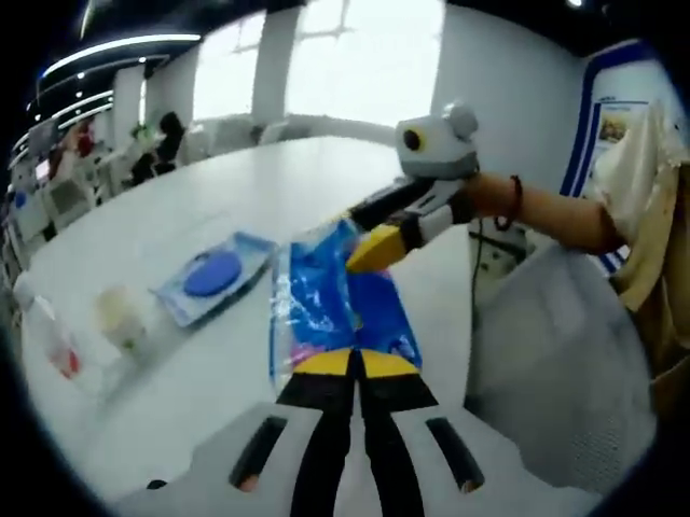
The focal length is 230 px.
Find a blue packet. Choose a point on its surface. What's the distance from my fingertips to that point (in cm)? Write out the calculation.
Where the fingertips would meet: pixel (349, 340), depth ≈ 12.4 cm
Blue packet: pixel (327, 309), depth ≈ 15.1 cm
Forward = object depth − fingertip depth = 15.1 − 12.4 = 2.7 cm
Right of the fingertips ≈ -1.6 cm
Down from the fingertips ≈ -1.2 cm
Straight-line distance = √(forward² + right² + down²) = √(2.7² + (-1.6)² + (-1.2)²) = 3.4 cm
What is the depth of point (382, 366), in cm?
9.1
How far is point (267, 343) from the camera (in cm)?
23.9
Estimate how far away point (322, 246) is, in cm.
18.0
